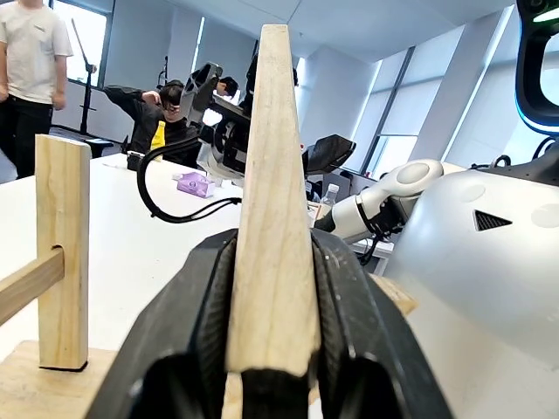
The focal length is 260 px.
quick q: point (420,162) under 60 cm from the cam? yes
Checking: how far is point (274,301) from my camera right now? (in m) around 0.065 m
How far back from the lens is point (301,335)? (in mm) around 64 mm
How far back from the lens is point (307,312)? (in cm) around 6.6 cm
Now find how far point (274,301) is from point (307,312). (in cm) around 0.9 cm
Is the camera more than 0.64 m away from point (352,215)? no
